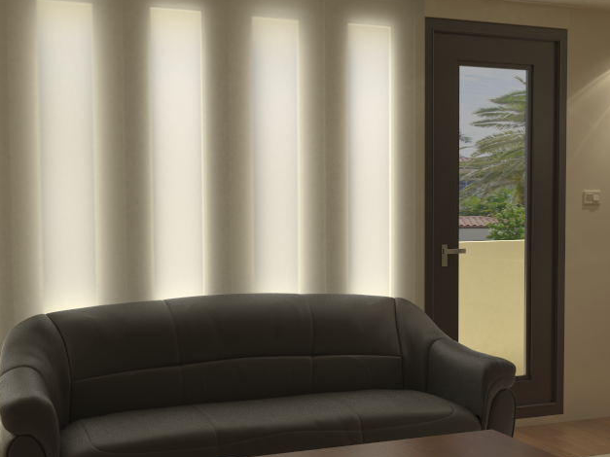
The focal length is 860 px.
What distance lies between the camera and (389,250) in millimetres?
4952

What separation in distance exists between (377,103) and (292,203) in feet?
2.52

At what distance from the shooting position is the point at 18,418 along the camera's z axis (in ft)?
10.6

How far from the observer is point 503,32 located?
522 centimetres

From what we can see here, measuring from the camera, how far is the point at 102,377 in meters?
3.94

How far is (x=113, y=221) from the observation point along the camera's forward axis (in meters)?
4.38

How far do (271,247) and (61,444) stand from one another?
166cm

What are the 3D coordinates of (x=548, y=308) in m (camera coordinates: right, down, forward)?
(1.53, 0.51, 5.41)

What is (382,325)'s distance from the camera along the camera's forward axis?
4.52 metres

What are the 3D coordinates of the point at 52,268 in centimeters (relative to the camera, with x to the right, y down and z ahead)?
(-125, 20, 427)

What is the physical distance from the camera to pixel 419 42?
4996 millimetres

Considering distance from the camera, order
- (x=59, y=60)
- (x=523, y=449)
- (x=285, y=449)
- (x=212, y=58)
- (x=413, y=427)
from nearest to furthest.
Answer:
(x=523, y=449), (x=285, y=449), (x=413, y=427), (x=59, y=60), (x=212, y=58)

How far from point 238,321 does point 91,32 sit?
5.28ft

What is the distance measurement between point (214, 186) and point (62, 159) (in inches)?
30.8

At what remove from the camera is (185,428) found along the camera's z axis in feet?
11.6

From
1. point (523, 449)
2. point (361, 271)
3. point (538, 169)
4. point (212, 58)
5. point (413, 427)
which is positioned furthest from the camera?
point (538, 169)

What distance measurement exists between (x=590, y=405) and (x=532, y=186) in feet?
4.85

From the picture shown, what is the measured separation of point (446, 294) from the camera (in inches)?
202

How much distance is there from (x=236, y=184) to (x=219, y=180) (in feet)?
0.32

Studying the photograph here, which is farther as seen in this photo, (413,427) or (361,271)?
(361,271)

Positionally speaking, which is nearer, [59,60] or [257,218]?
[59,60]

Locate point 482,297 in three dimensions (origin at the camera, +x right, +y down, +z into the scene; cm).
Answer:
(108, 42, 527)

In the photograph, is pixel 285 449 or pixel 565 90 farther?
pixel 565 90
